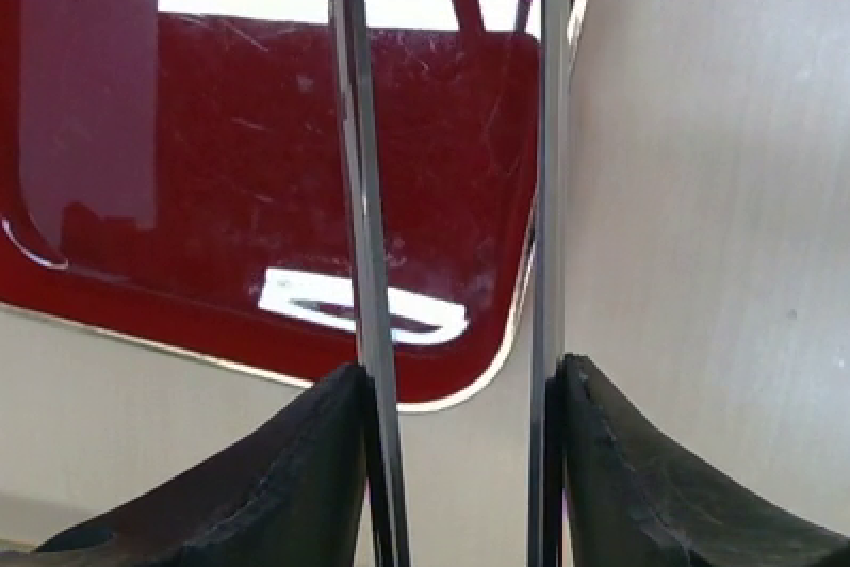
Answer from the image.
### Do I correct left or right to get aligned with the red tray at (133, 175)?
Left for the red tray.

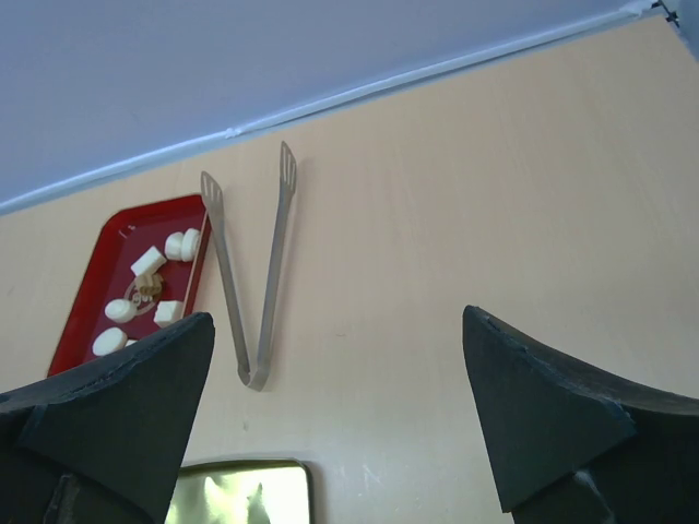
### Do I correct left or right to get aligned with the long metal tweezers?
Left for the long metal tweezers.

